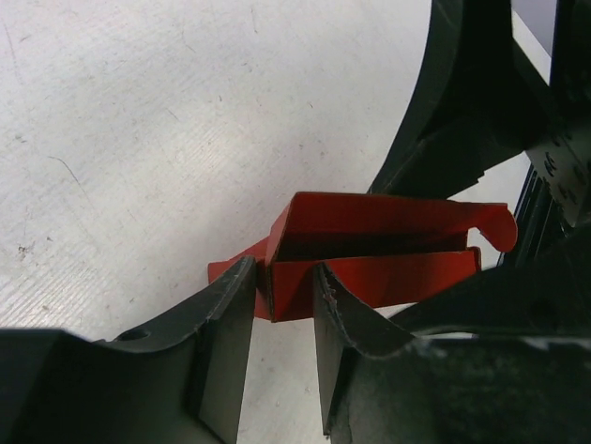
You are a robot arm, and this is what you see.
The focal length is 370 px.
what depth is point (219, 82) at
Maybe 10 in.

what depth is point (66, 134) at
Maybe 8 in.

what depth is point (22, 29) at
Maybe 8 in.

what depth is point (21, 34) at
Maybe 8 in.

what depth is point (237, 91) at
Maybe 10 in.

what depth is point (340, 109) at
Maybe 12 in.

Looking at this photo, what's the depth of point (124, 305)?
Estimated at 7 in.

How far off is point (124, 305) from point (22, 29)?
Straight line: 6 in.

